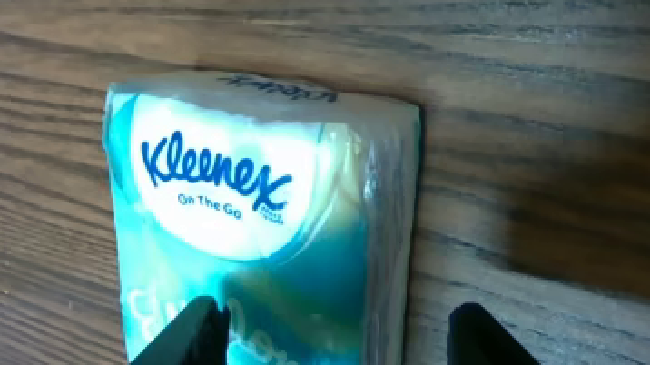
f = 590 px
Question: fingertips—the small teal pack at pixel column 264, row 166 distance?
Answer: 3.1 cm.

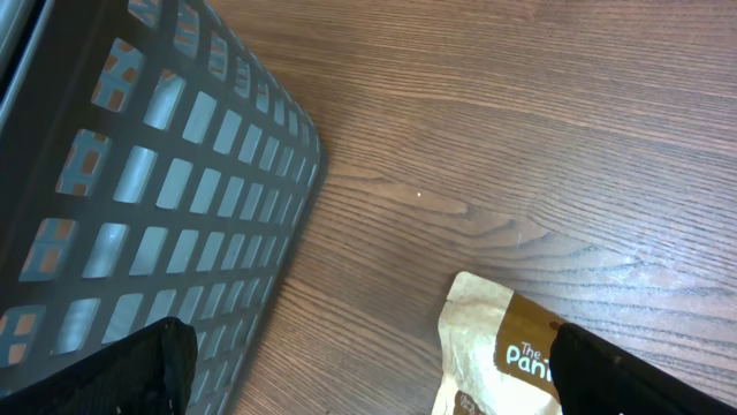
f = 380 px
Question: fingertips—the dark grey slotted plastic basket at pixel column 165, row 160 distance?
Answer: 13.7 cm.

